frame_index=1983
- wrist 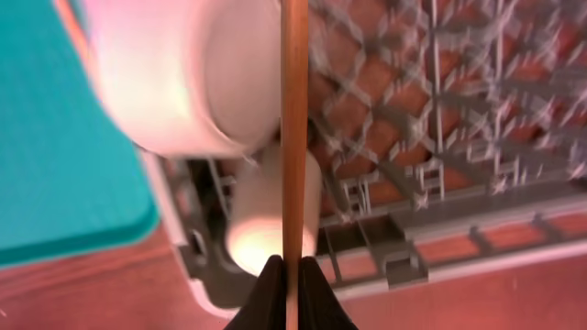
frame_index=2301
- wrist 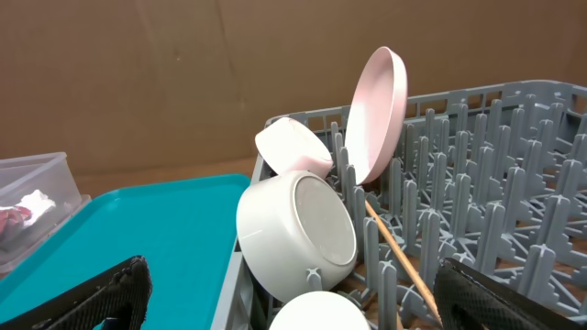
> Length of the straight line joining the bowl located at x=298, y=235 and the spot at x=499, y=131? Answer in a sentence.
From the bowl located at x=298, y=235 to the spot at x=499, y=131 it is 17.3 in.
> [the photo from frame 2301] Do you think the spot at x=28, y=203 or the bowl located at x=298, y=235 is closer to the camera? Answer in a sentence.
Looking at the spot at x=28, y=203 and the bowl located at x=298, y=235, the camera sits closer to the bowl located at x=298, y=235.
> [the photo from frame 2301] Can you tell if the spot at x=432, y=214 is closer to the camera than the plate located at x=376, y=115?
yes
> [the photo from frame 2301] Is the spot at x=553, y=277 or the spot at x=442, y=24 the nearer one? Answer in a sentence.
Measured from the camera, the closer of the spot at x=553, y=277 and the spot at x=442, y=24 is the spot at x=553, y=277.
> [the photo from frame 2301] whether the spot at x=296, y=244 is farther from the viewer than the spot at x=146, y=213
no
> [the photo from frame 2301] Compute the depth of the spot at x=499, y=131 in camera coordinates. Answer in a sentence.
By my estimate, the spot at x=499, y=131 is 18.9 in from the camera.
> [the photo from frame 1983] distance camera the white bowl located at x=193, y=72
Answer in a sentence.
Relative to the camera, the white bowl located at x=193, y=72 sits at a depth of 5.1 in.
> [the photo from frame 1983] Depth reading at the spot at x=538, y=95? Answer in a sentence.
The camera is separated from the spot at x=538, y=95 by 10.0 in.
